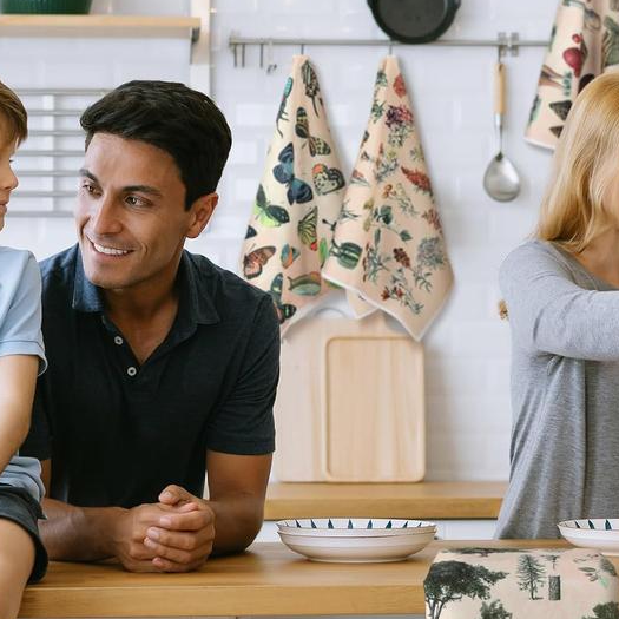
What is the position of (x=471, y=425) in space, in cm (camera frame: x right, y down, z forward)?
(42, 30, 353)

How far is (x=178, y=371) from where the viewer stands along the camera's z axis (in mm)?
1862

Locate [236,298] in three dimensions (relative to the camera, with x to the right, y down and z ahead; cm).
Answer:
(-10, -1, 193)

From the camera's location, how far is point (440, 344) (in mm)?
3533

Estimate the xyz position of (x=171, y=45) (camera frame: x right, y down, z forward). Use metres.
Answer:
(-0.35, -0.67, 3.50)

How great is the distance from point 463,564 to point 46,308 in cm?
69

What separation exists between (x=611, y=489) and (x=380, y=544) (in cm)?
58

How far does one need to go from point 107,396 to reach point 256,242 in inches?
65.0

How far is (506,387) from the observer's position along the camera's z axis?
3.53 metres

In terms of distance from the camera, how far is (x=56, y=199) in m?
3.47

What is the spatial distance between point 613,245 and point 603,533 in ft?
1.93

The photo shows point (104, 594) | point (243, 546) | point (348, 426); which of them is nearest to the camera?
point (104, 594)

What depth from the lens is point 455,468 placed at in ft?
11.5

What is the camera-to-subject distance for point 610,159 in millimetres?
2069

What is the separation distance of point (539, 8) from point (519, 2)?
54 millimetres

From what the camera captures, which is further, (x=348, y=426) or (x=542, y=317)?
(x=348, y=426)

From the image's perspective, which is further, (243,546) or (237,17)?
(237,17)

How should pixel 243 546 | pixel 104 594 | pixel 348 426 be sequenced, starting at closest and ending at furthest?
pixel 104 594
pixel 243 546
pixel 348 426

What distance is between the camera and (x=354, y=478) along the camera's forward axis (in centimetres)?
337

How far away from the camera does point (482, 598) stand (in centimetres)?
145

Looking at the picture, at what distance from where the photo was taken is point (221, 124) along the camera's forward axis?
1883 millimetres

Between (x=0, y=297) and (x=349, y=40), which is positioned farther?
(x=349, y=40)

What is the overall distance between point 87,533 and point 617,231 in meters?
0.95
